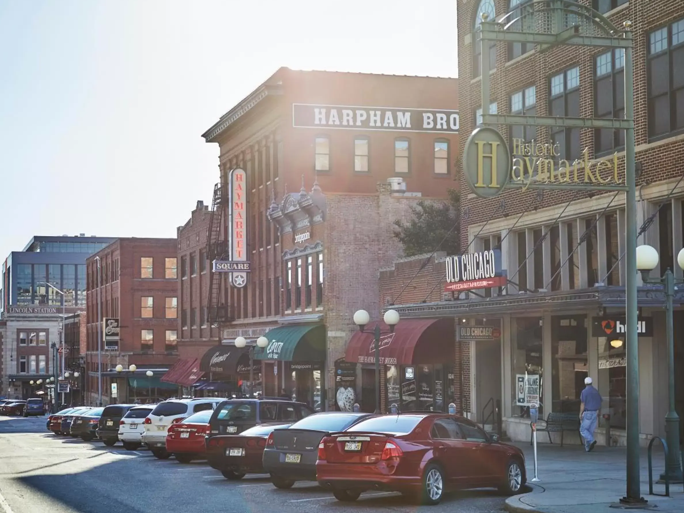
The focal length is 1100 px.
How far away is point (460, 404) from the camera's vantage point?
36.4m

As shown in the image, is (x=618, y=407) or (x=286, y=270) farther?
(x=286, y=270)

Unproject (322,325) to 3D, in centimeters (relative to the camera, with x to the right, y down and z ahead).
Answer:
(-80, 285, 4567)

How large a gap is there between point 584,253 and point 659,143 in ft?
14.6

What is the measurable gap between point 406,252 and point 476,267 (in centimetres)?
1271

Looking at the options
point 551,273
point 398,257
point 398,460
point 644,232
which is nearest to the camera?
point 398,460

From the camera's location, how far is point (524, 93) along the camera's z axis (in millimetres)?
33350

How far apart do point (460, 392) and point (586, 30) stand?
1336 centimetres

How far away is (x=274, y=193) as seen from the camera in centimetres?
5321

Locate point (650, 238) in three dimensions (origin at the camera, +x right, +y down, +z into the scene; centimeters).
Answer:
(738, -43, 2646)

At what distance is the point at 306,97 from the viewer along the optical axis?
51.6m

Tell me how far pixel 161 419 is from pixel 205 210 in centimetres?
3381

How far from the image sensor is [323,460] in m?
17.8

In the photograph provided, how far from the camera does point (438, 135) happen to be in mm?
52872

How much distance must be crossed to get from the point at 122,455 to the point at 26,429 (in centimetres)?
2953

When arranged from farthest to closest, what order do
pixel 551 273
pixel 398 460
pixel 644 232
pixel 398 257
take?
pixel 398 257 → pixel 551 273 → pixel 644 232 → pixel 398 460

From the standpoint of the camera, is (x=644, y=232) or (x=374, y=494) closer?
(x=374, y=494)

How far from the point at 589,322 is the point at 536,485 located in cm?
1006

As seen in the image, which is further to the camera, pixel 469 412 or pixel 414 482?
pixel 469 412

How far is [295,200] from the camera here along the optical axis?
155 feet

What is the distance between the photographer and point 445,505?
57.1 ft

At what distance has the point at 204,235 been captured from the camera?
214ft

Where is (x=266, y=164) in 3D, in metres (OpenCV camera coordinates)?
(-3.78, -4.59, 54.70)
